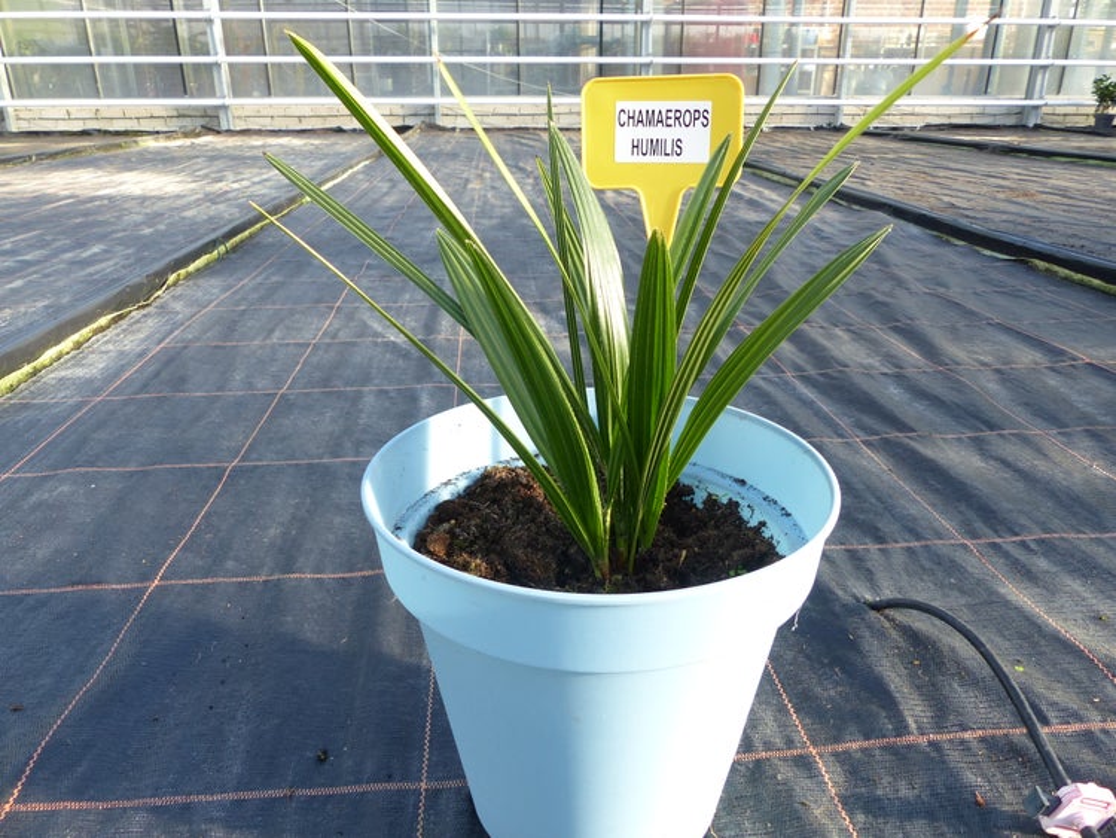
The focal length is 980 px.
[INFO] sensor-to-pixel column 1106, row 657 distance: 56 centimetres
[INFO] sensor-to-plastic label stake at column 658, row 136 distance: 57 centimetres
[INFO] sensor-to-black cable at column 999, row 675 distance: 52 centimetres
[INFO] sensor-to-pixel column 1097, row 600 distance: 60 centimetres
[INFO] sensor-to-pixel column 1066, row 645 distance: 57 centimetres
